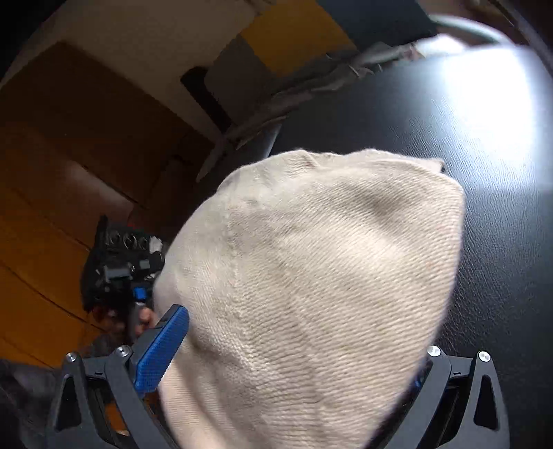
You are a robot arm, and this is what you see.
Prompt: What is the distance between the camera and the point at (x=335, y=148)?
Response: Approximately 264 mm

